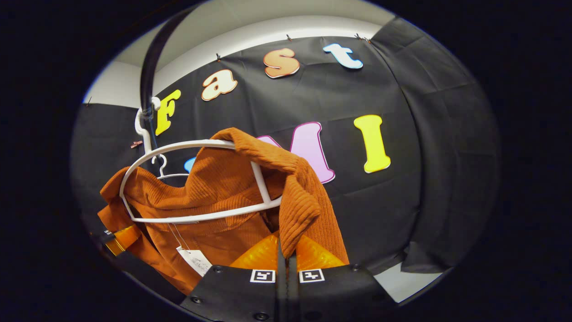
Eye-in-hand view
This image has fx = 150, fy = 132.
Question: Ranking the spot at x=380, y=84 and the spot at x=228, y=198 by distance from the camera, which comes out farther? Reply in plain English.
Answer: The spot at x=380, y=84 is the farther one.

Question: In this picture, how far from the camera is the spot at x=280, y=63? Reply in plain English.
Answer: Approximately 64.5cm.

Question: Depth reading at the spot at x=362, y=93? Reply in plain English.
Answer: Close to 61.2cm.

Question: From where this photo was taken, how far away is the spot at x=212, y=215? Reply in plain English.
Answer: Looks like 13.2cm.

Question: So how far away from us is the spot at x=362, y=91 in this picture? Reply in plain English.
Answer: Approximately 61.2cm.

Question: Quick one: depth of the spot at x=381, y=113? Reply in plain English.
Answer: The camera is 60.4cm from the spot at x=381, y=113.

